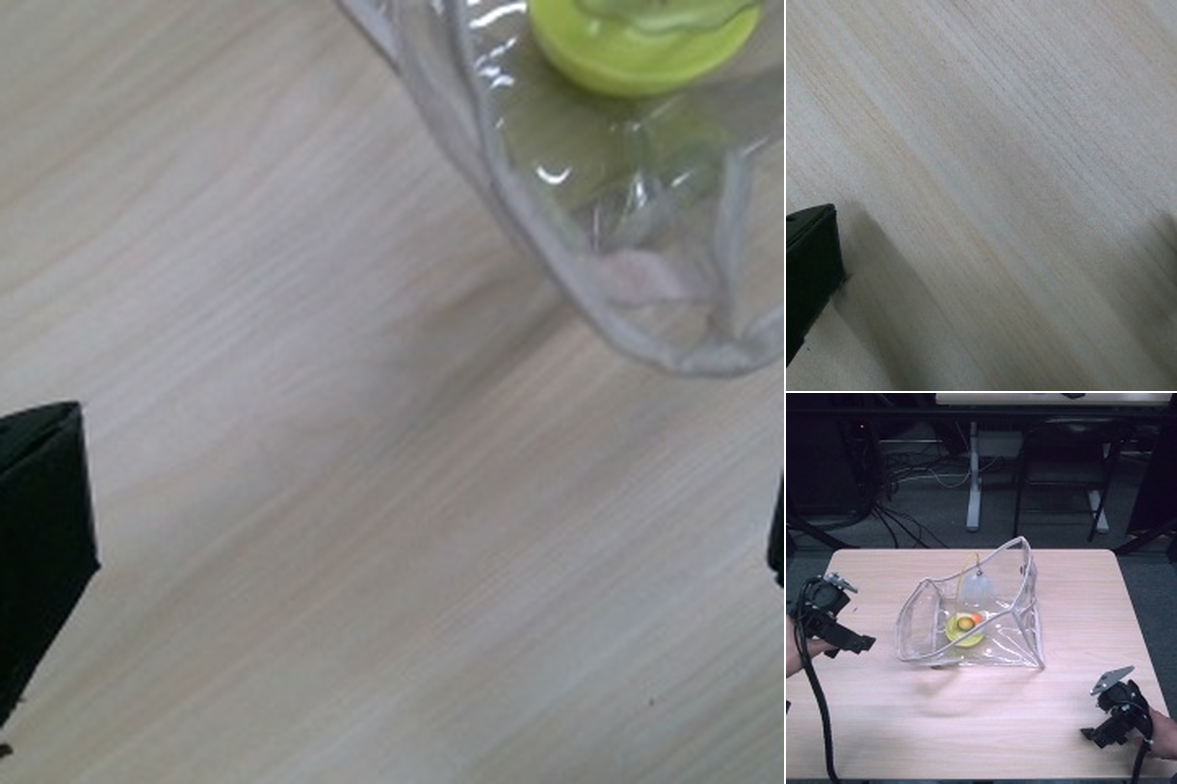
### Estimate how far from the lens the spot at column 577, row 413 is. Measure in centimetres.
28.2cm.

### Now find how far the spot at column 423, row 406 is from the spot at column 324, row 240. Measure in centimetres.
8.1cm.

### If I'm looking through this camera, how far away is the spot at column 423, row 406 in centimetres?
28.5cm.

